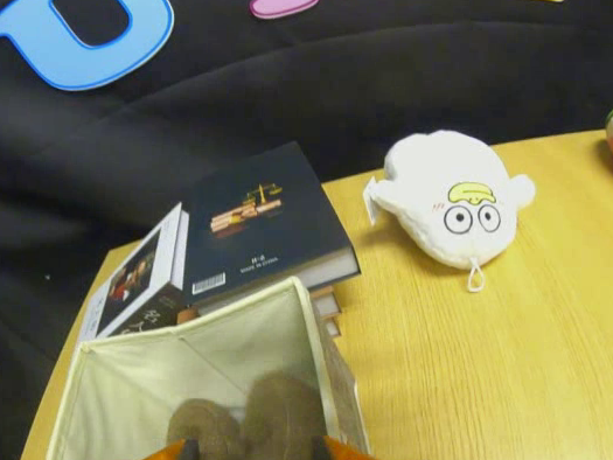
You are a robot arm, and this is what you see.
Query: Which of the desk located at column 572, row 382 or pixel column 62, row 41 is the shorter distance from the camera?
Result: The desk located at column 572, row 382.
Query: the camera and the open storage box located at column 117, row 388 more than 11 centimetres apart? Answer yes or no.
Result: Yes.
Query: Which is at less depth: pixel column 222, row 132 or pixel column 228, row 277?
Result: Pixel column 228, row 277.
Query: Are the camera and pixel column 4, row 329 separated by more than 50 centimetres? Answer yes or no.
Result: Yes.
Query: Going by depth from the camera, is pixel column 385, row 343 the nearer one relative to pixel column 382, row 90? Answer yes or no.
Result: Yes.
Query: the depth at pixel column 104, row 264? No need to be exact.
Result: Approximately 70 centimetres.
